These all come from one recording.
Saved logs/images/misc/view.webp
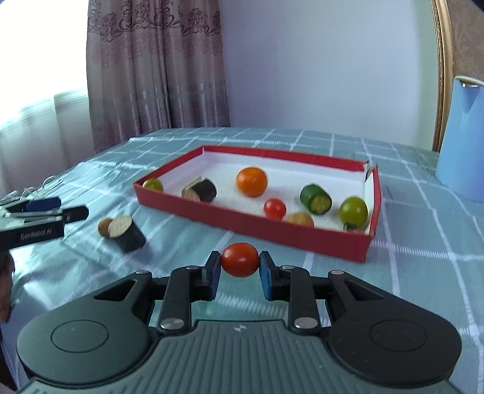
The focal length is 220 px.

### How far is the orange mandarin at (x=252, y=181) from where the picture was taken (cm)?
Around 30 cm

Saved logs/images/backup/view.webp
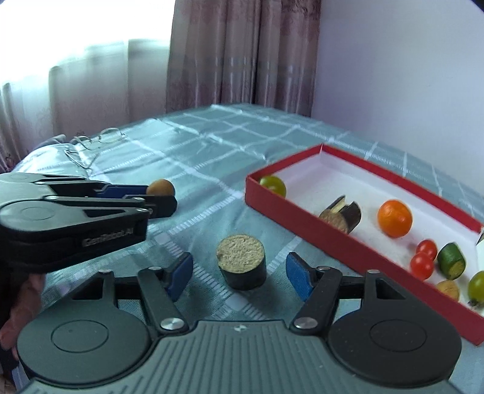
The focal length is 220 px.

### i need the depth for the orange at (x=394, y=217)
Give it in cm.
Around 20 cm

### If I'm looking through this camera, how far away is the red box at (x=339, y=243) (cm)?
Around 18 cm

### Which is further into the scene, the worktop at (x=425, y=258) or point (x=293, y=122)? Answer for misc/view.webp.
Point (x=293, y=122)

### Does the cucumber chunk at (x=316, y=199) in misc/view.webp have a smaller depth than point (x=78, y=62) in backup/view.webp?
Yes

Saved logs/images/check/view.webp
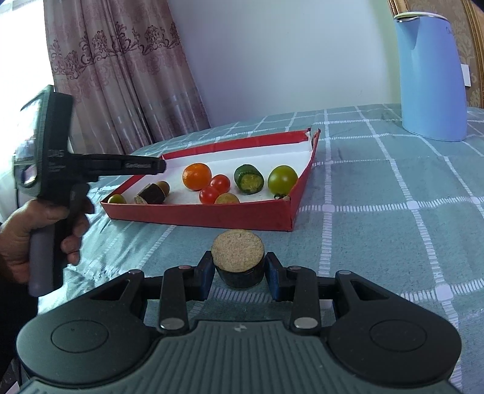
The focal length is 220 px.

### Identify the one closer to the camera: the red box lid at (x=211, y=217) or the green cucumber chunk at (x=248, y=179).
The red box lid

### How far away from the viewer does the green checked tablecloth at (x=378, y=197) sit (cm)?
Around 21 cm

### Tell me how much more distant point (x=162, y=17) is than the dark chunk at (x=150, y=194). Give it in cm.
Around 77 cm

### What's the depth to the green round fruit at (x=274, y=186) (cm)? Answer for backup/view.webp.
Around 23 cm

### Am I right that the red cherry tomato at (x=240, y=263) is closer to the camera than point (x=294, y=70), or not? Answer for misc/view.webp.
Yes

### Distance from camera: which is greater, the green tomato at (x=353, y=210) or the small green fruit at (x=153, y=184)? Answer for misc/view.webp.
The small green fruit

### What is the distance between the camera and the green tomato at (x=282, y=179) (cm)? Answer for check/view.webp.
Around 24 cm

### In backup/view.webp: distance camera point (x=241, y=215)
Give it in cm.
Around 24 cm

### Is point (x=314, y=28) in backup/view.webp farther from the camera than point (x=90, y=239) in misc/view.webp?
Yes

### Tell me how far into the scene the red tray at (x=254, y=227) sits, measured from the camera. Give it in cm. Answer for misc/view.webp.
Around 23 cm

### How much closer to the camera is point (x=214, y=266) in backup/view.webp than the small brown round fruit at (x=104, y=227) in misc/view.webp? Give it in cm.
7 cm

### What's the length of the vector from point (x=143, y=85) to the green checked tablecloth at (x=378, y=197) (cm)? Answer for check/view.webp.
Around 123 cm

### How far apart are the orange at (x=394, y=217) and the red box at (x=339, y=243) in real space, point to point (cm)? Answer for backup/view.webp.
Around 9 cm

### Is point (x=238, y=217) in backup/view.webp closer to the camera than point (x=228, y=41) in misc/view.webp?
Yes

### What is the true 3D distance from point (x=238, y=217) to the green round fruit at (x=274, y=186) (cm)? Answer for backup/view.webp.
Around 5 cm

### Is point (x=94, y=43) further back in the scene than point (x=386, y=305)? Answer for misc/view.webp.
Yes

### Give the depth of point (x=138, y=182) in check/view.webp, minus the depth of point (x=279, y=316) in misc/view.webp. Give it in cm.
25 cm

